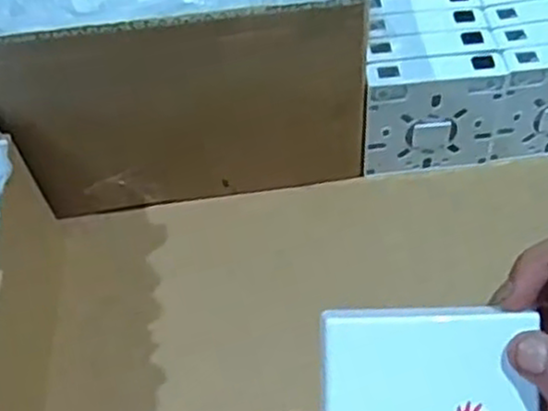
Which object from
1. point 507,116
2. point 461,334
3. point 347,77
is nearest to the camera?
point 461,334

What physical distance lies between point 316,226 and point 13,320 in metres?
0.190

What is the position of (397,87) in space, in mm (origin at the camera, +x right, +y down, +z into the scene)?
(75, -71, 424)

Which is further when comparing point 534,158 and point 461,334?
point 534,158

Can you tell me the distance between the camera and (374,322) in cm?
27.5

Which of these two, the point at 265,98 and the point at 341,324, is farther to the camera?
the point at 265,98

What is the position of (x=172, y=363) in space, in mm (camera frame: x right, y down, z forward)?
(-56, 90, 420)

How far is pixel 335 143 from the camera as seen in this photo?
0.450 m

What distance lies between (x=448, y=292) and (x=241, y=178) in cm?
15.2

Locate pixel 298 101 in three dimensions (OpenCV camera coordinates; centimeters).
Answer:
(1.5, -6.1, 41.9)

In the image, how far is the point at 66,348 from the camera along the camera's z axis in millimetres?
430

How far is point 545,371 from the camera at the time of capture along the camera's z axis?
260 mm

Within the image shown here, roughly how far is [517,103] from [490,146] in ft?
0.128

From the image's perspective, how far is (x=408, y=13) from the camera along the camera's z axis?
45.4cm

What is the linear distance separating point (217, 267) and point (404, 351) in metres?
0.204

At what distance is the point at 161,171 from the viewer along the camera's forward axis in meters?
0.465

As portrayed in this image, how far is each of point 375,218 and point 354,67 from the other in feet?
0.384

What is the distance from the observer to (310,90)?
0.410m

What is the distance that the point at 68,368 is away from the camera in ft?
1.391

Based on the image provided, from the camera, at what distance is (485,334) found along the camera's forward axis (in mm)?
273

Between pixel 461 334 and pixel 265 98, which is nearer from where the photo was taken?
pixel 461 334

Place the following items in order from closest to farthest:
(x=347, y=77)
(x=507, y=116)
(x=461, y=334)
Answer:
(x=461, y=334) → (x=347, y=77) → (x=507, y=116)

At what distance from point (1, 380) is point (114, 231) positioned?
4.32 inches
